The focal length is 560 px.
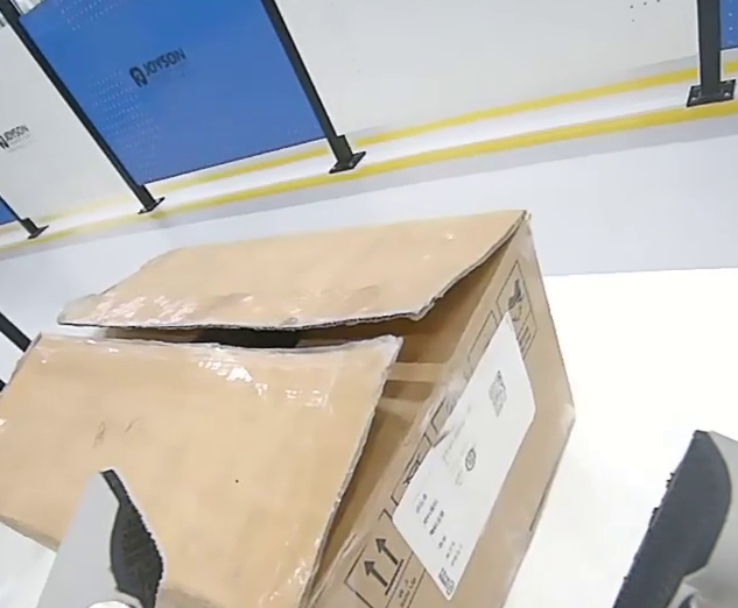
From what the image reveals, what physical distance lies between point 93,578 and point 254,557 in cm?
12.9

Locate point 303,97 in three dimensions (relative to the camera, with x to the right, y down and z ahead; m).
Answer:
(-0.276, -0.853, 2.599)

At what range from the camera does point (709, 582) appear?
0.224ft

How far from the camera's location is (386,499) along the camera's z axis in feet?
0.690

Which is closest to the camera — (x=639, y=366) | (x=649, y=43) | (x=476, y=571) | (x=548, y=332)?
(x=476, y=571)

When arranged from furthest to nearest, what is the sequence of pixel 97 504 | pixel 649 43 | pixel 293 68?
pixel 293 68, pixel 649 43, pixel 97 504

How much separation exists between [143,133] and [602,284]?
302.4 cm

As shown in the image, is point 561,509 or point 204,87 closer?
point 561,509

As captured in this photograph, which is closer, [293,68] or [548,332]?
[548,332]

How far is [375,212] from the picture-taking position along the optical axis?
2226mm

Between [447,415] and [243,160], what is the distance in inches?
114.18

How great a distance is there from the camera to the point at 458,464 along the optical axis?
0.252 meters

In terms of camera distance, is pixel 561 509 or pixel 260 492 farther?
pixel 561 509

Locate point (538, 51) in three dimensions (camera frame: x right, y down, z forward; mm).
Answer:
(612, -908, 2166)

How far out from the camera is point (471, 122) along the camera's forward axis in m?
2.428

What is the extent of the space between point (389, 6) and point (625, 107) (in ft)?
3.077

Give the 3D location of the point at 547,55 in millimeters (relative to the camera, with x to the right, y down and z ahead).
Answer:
(644, -894, 2156)

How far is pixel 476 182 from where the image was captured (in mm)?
2107

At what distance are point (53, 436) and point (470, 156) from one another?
2109 mm

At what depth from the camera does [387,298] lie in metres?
0.273

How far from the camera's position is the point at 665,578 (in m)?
0.077

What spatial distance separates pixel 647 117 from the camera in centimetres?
192.0

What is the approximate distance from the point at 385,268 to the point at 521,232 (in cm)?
7.3
